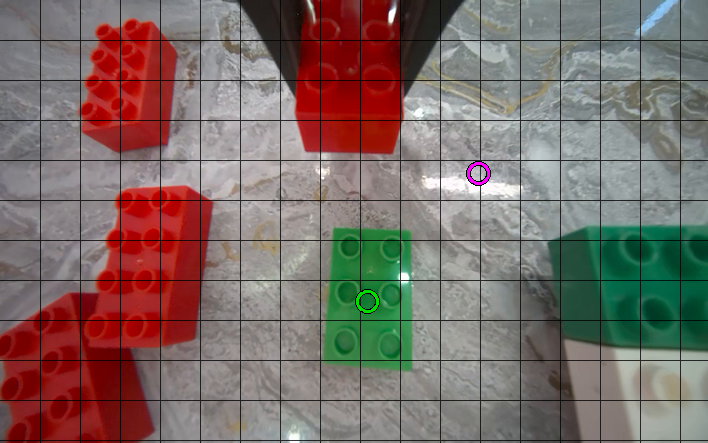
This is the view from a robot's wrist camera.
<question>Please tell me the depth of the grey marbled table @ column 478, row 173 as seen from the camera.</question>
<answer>0.123 meters</answer>
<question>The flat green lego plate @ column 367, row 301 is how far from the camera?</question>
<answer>0.092 meters</answer>
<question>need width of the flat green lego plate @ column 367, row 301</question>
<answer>0.031 meters</answer>
